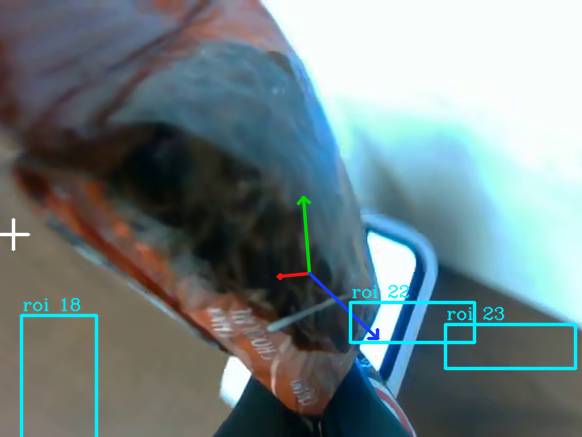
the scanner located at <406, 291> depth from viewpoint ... 0.208 m
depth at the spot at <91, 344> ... 0.254 m
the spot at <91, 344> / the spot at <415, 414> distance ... 0.217 m
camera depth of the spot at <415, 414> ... 0.259 m
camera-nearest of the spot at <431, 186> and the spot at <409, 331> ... the spot at <409, 331>
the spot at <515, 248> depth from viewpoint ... 0.256 m
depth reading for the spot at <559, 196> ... 0.210 m
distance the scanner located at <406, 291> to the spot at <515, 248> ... 0.101 m
